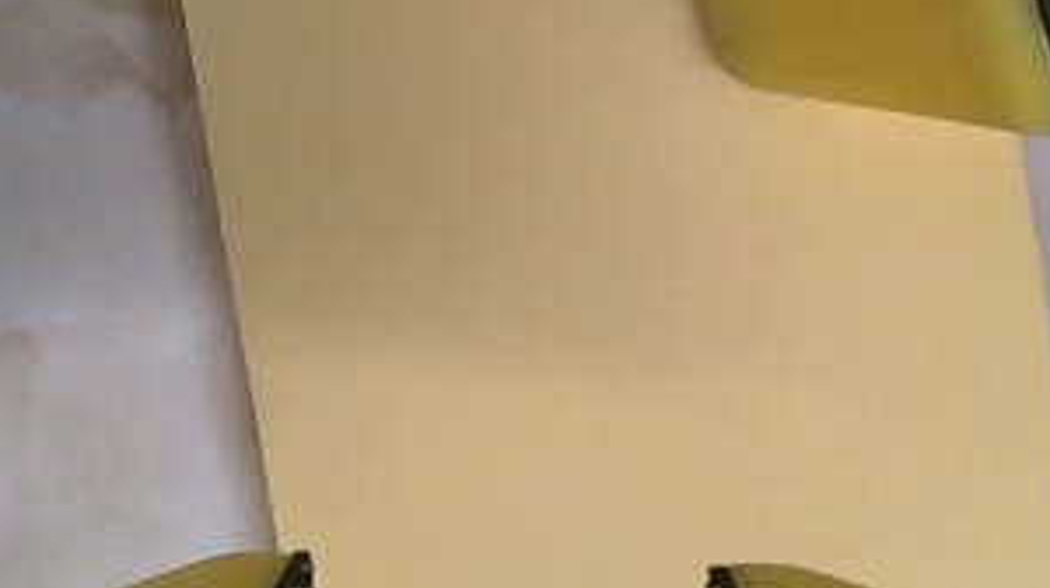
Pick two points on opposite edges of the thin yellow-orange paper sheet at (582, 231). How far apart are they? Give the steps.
Actual span ≈ 9.6 cm
Opposite edges: (234, 291), (1021, 156)
Apparent span = √((1021 - 234)² + (291 - 156)²) = 798 px
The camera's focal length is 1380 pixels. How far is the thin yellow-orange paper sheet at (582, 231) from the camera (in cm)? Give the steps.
Distance from the camera = focal length · actual span / apparent span = 1380 · 9.6 / 798 = 16.6 cm
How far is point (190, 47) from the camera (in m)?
0.181
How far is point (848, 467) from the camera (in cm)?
16.5
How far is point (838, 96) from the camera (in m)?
0.145
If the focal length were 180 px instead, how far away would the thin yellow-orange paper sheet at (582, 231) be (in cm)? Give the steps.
Distance from the camera = focal length · actual span / apparent span = 180 · 9.6 / 798 = 2.2 cm
